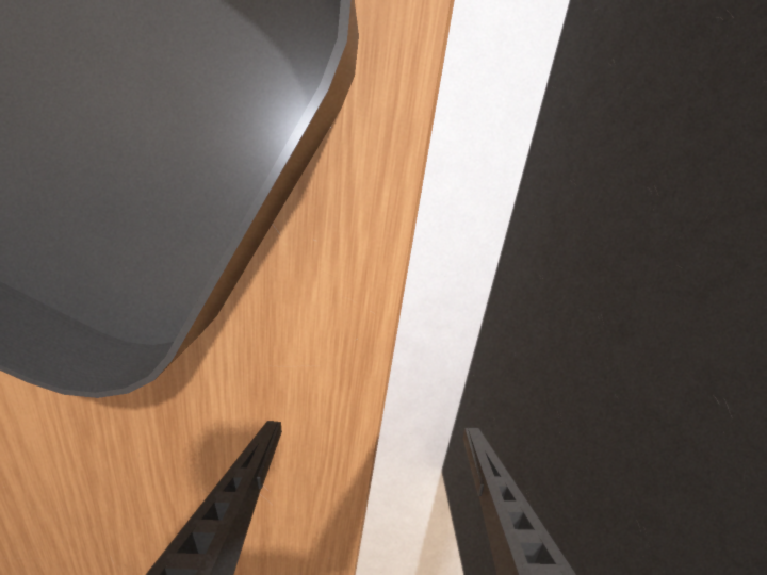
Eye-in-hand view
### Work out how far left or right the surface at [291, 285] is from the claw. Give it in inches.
1.8 inches left.

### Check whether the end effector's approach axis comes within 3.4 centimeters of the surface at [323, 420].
No.

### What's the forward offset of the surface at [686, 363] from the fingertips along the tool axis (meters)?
0.188 meters.

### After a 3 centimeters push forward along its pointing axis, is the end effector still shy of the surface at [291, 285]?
Yes.

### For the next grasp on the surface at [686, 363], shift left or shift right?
Right.

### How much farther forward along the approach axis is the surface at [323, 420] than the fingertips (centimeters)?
6.6 centimeters.

